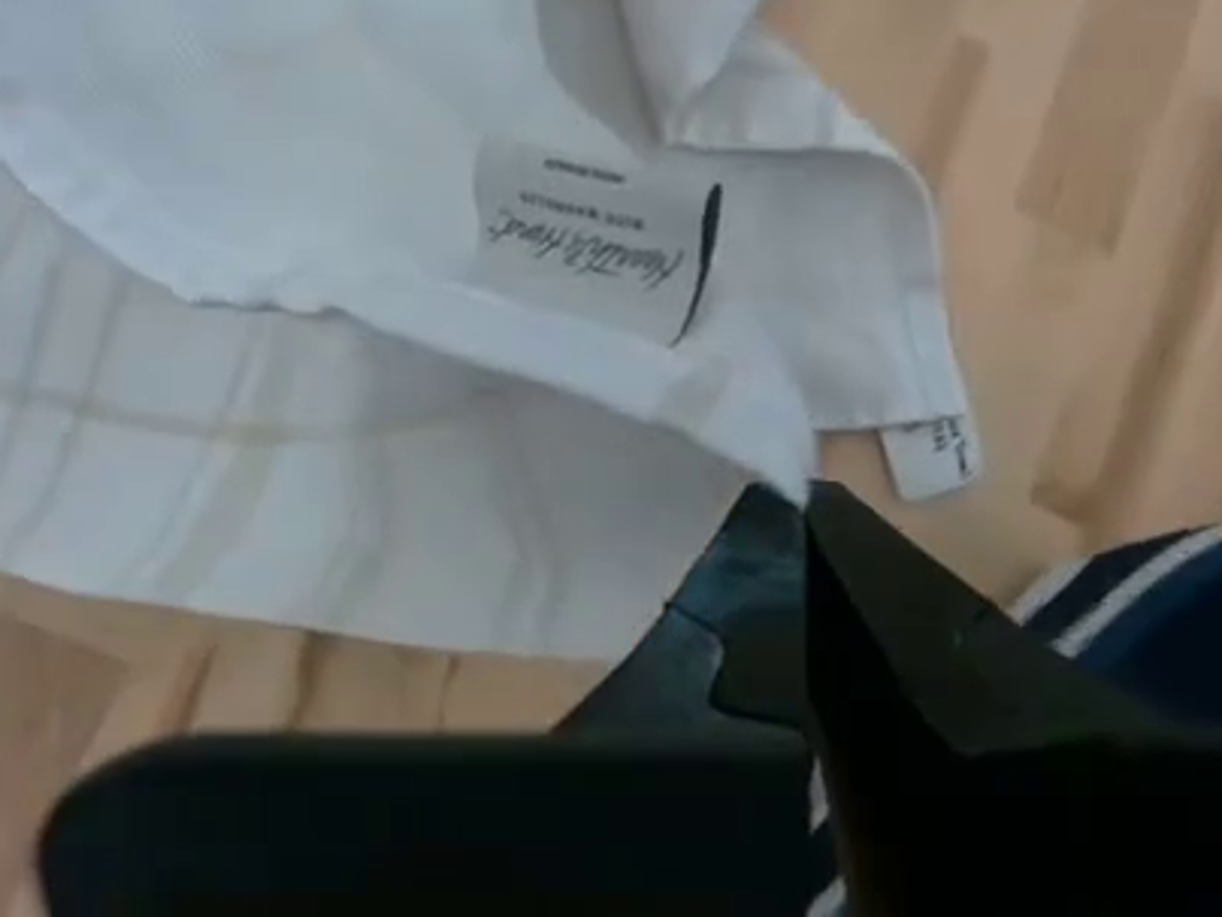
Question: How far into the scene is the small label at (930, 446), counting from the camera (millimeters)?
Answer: 365

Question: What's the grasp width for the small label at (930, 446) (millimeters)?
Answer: 35

